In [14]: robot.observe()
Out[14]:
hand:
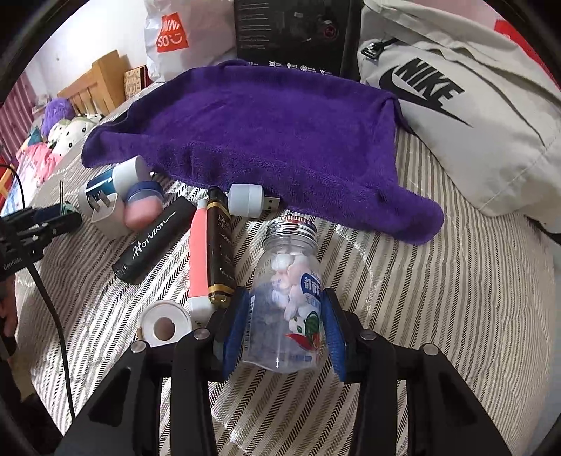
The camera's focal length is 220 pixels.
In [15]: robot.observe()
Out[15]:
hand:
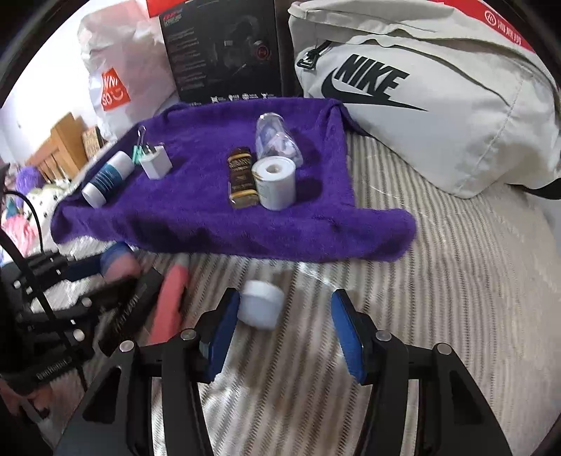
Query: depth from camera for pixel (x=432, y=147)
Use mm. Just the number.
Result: 153
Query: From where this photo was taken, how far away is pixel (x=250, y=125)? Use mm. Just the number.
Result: 252
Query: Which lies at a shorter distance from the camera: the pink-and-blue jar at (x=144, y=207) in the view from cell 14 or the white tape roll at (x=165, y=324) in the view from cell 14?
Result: white tape roll
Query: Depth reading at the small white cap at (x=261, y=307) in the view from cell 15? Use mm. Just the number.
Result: 110
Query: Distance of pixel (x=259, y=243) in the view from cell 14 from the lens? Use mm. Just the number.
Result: 143
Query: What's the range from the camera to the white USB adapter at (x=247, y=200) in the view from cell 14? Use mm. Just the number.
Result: 138
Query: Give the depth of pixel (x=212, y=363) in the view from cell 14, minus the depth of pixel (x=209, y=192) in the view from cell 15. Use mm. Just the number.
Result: -119
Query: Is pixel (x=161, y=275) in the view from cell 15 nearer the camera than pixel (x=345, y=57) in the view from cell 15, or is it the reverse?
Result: pixel (x=161, y=275) in the view from cell 15
